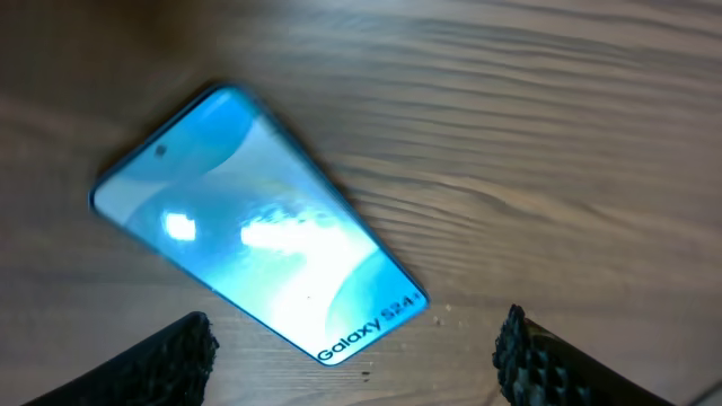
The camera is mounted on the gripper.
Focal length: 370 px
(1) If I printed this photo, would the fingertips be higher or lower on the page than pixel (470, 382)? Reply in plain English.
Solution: The fingertips are higher in the photo.
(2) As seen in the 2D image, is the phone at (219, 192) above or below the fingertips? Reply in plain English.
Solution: The phone at (219, 192) appears above the fingertips in the 2D image.
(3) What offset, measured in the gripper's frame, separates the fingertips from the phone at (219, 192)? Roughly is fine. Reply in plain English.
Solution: The displacement from the fingertips to the phone in the end-effector frame is 56 millimetres to the left, 12 millimetres up and 62 millimetres forward.
